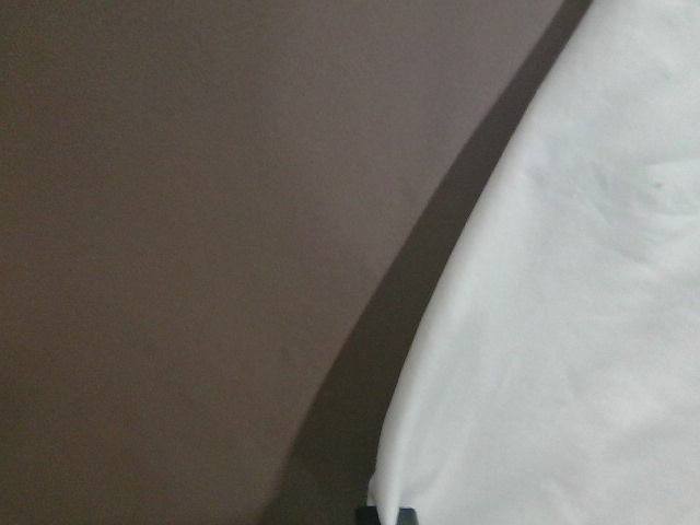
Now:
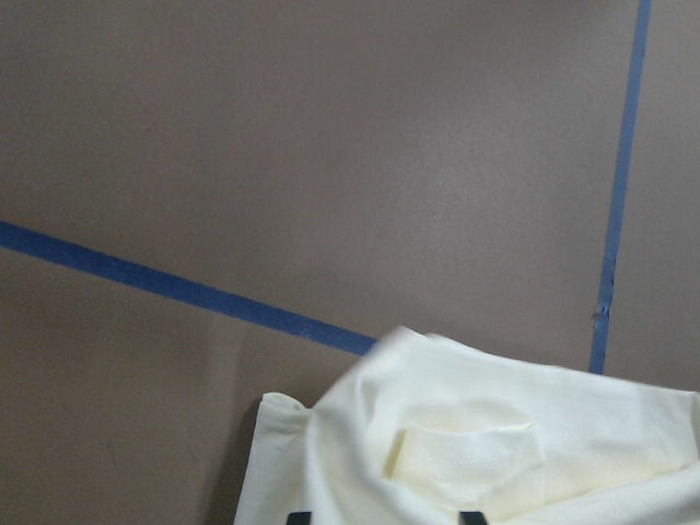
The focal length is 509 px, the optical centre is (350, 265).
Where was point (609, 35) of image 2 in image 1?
out of view
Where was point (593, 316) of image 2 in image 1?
out of view
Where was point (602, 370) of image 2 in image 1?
out of view
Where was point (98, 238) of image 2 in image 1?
out of view
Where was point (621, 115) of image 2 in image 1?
out of view
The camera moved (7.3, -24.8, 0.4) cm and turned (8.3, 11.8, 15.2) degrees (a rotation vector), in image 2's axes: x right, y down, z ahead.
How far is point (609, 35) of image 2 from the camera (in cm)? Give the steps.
Same point in image 1: out of view, so can't triangulate
Depth: about 33.1 cm
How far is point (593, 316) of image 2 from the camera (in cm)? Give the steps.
Same point in image 1: out of view, so can't triangulate
Depth: about 28.8 cm
